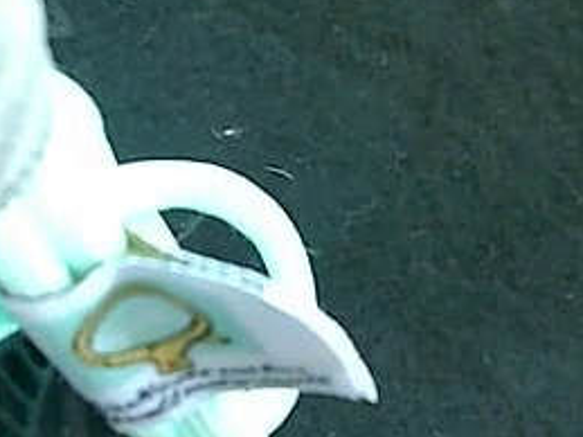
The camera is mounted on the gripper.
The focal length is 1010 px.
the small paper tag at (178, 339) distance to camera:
113 mm
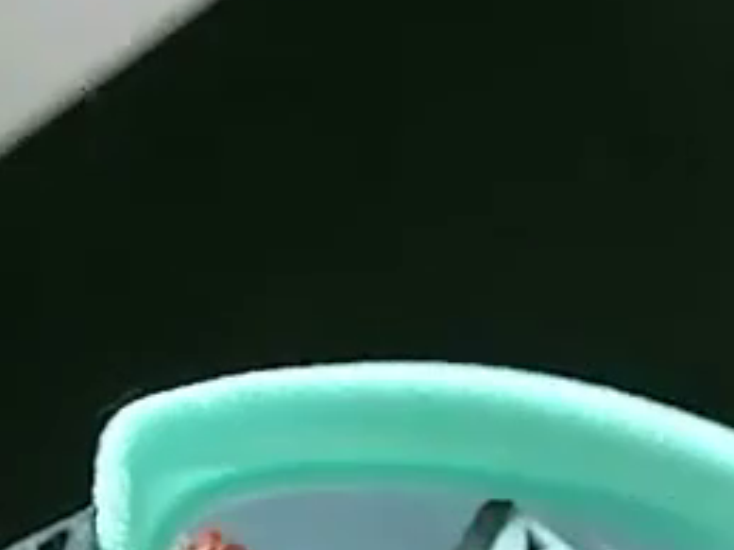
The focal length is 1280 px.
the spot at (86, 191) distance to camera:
445 mm
